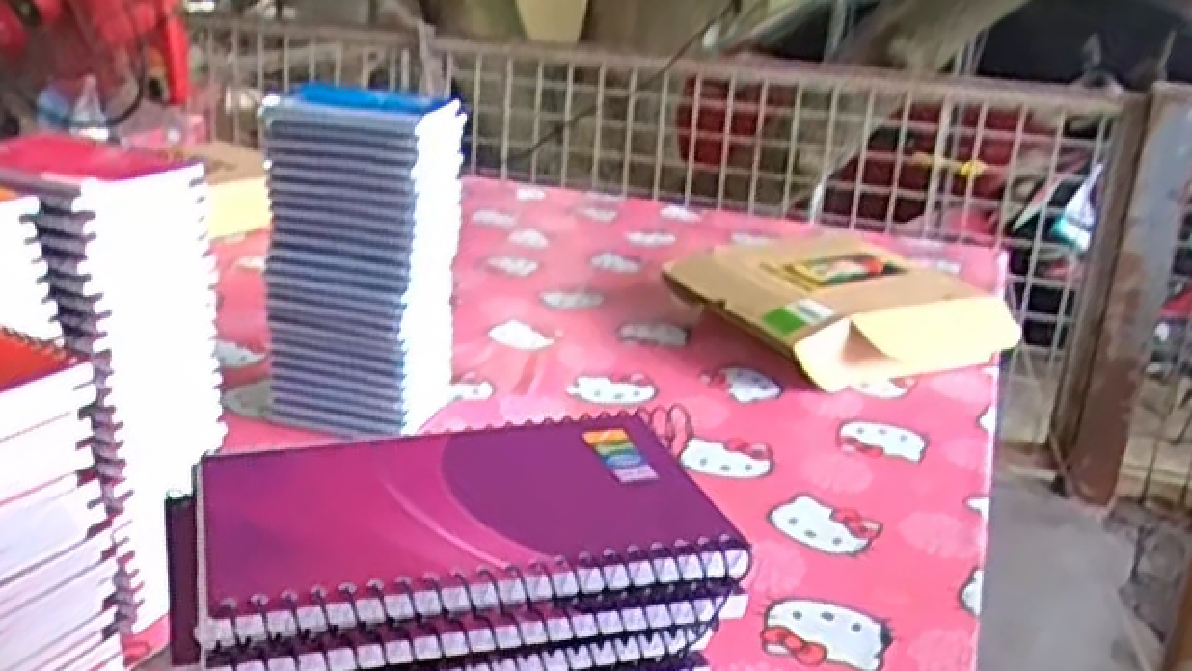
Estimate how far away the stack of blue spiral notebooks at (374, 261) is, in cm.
92.0
